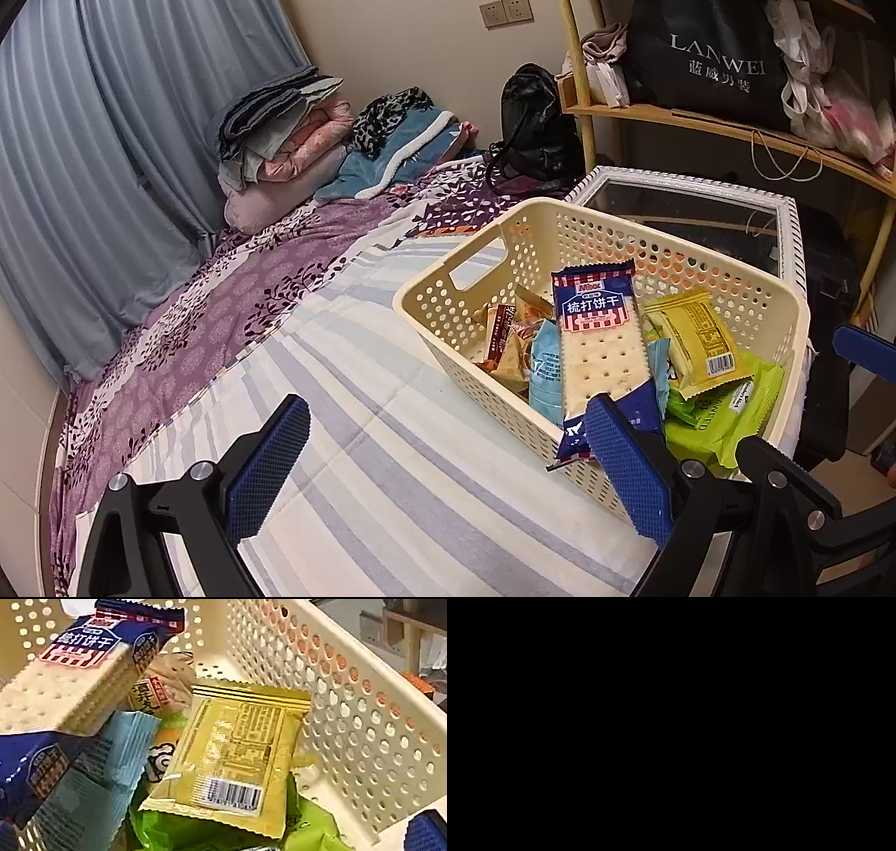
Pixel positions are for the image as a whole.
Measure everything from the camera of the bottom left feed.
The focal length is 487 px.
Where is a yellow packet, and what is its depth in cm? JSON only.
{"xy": [236, 757], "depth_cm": 18.7}
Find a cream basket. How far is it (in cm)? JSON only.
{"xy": [409, 710], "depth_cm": 20.3}
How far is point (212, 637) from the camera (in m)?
0.406
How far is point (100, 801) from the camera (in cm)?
19.0
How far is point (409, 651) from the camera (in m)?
0.434
